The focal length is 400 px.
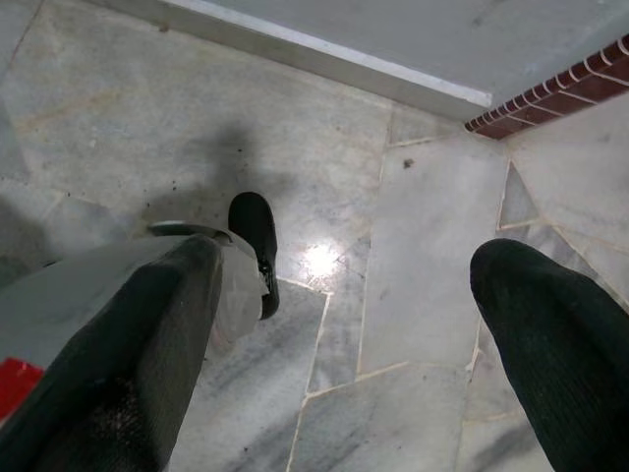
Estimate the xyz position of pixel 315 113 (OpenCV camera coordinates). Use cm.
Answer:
(0.1, -17.9, 61.3)

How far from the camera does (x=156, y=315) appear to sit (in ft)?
0.214

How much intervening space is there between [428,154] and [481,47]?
214 millimetres

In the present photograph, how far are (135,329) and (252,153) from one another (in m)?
0.570

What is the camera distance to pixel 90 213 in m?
0.603

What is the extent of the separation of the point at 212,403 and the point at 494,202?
54.9cm

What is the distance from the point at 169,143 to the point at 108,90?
117 millimetres

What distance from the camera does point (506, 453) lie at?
0.660 meters

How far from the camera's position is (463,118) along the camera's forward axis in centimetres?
61.0

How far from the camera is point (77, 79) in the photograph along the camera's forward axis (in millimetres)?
592

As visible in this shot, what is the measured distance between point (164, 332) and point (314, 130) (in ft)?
1.889

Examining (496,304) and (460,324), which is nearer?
(496,304)

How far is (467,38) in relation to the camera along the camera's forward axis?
1.378ft

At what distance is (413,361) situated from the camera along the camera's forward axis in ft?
2.100

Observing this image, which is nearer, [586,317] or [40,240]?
[586,317]

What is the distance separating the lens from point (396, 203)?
62.9 centimetres

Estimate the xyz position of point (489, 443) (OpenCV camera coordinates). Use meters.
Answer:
(0.289, 0.354, 0.657)

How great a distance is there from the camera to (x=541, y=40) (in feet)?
1.273

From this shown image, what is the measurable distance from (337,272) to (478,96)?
1.058 ft

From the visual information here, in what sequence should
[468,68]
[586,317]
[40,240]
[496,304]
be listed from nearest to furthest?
[586,317]
[496,304]
[468,68]
[40,240]

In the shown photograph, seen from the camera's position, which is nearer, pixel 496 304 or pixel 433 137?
pixel 496 304

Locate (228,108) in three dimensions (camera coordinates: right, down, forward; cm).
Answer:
(-13.2, -18.5, 60.5)

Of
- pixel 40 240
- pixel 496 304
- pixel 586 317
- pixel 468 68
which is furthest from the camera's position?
pixel 40 240
